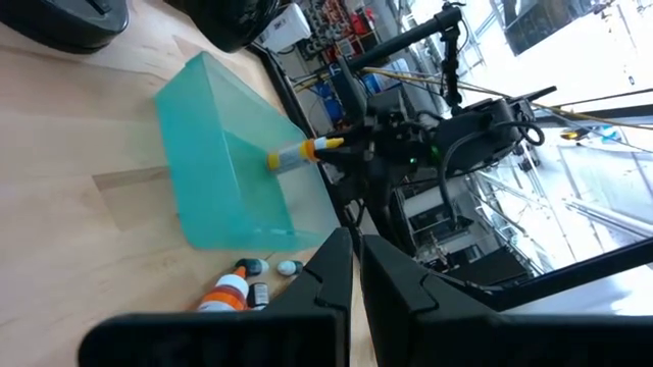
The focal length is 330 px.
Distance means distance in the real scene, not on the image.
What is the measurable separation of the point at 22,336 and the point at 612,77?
4434 millimetres

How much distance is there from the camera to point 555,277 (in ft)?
2.386

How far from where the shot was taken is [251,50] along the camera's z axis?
2.492 feet

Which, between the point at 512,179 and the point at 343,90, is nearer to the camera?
the point at 343,90

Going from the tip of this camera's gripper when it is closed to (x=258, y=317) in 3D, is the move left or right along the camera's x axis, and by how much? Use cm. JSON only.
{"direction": "left", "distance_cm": 1.8}

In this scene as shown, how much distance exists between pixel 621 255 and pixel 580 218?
4.181 meters

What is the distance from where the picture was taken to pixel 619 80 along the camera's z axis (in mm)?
3183

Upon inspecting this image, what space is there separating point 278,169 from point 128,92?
0.814ft

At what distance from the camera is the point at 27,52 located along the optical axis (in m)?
0.229

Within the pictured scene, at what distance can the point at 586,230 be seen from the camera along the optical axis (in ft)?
13.150

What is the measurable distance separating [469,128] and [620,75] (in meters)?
3.952

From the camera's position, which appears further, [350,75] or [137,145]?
[350,75]

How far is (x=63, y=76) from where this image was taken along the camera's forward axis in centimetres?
24.8

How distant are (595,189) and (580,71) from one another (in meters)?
1.362

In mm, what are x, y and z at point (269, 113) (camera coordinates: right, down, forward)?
(-81, -100, 452)

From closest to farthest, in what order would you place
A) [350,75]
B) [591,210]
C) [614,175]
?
1. [350,75]
2. [614,175]
3. [591,210]

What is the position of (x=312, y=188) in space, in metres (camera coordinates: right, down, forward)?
(-0.026, 0.002, 0.525)

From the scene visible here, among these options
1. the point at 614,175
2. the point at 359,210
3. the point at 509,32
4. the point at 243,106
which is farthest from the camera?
the point at 509,32

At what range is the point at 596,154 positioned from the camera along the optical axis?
3748 mm

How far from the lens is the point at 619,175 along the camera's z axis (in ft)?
11.606

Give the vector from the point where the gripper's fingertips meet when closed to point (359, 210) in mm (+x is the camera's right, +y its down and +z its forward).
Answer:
(69, 43, 751)

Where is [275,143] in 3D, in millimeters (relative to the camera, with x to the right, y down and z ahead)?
(-84, -69, 524)

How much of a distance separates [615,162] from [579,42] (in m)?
1.360

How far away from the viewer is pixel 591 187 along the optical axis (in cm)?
386.0

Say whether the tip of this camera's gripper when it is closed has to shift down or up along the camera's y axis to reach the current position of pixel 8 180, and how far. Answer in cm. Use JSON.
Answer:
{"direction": "up", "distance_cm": 2.2}

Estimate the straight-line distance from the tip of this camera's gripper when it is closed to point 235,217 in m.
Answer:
0.176

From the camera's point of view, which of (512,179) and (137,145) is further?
(512,179)
